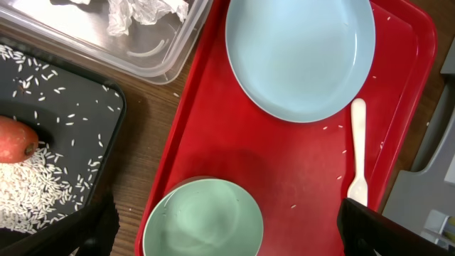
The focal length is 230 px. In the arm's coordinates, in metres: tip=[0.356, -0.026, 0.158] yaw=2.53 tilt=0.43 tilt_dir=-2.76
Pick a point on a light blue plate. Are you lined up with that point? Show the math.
Light blue plate: pixel (302, 57)
Spot straight below the gripper: (190, 144)
Error right in the picture ≈ 0.133 m
Error up in the picture ≈ 0.101 m
Picture right, in the arm's axes = (cos(yaw), sin(yaw)) = (cos(2.53), sin(2.53)) = (-0.819, 0.574)
Picture up, in the arm's axes = (-sin(yaw), cos(yaw)) = (-0.574, -0.819)
Move = error right * picture right + error up * picture up = 0.133 * (-0.819, 0.574) + 0.101 * (-0.574, -0.819) = (-0.167, -0.006) m
Goal = tip + move = (0.356, -0.026) + (-0.167, -0.006) = (0.189, -0.032) m
Length of the move = sqrt((-0.167)^2 + (-0.006)^2) = 0.167 m
Lined up (within 0.02 m)? 0.167 >= 0.02, so no
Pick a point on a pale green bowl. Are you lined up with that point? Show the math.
Pale green bowl: pixel (202, 220)
Spot straight below the gripper: (190, 144)
Error right in the picture ≈ 0.013 m
Error up in the picture ≈ -0.092 m
Picture right, in the arm's axes = (cos(yaw), sin(yaw)) = (cos(2.53), sin(2.53)) = (-0.819, 0.574)
Picture up, in the arm's axes = (-sin(yaw), cos(yaw)) = (-0.574, -0.819)
Move = error right * picture right + error up * picture up = 0.013 * (-0.819, 0.574) + (-0.092) * (-0.574, -0.819) = (0.042, 0.083) m
Goal = tip + move = (0.356, -0.026) + (0.042, 0.083) = (0.398, 0.057) m
Length of the move = sqrt(0.042^2 + 0.083^2) = 0.093 m
Lined up (within 0.02 m)? 0.093 >= 0.02, so no
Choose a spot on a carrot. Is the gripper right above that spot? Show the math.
Carrot: pixel (14, 139)
Spot straight below the gripper: (190, 144)
Error right in the picture ≈ -0.151 m
Error up in the picture ≈ 0.014 m
Picture right, in the arm's axes = (cos(yaw), sin(yaw)) = (cos(2.53), sin(2.53)) = (-0.819, 0.574)
Picture up, in the arm's axes = (-sin(yaw), cos(yaw)) = (-0.574, -0.819)
Move = error right * picture right + error up * picture up = -0.151 * (-0.819, 0.574) + 0.014 * (-0.574, -0.819) = (0.116, -0.098) m
Goal = tip + move = (0.356, -0.026) + (0.116, -0.098) = (0.472, -0.124) m
Length of the move = sqrt(0.116^2 + (-0.098)^2) = 0.152 m
Lined up (within 0.02 m)? 0.152 >= 0.02, so no
